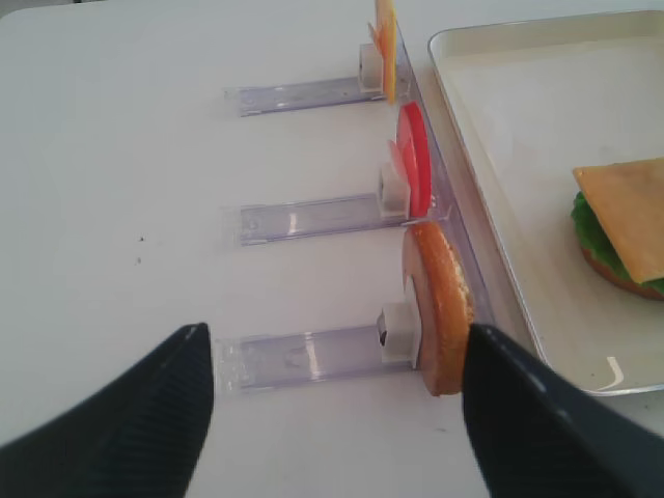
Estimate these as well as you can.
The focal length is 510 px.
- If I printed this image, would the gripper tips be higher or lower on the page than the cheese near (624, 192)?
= lower
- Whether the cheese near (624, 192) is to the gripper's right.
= yes
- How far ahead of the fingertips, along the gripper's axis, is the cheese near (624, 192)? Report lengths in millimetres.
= 211
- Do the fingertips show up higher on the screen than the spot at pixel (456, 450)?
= yes
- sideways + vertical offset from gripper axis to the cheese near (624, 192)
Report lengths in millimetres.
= 188 right; 30 down
